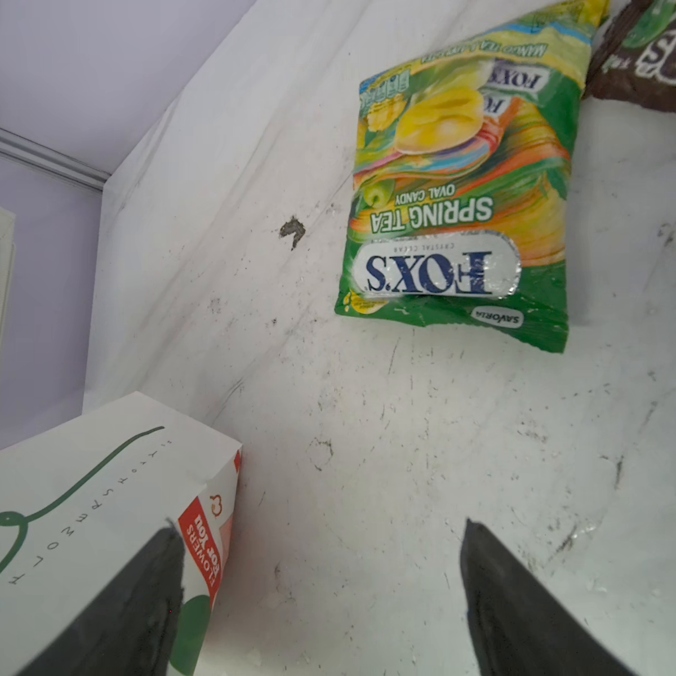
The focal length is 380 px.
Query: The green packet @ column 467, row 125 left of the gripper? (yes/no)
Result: no
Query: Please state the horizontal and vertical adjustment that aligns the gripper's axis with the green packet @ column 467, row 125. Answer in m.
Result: right by 0.077 and up by 0.086
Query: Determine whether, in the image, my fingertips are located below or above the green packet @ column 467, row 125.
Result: below
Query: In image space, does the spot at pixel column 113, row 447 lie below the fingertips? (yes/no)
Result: no
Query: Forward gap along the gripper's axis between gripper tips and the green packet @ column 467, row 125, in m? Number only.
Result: 0.146
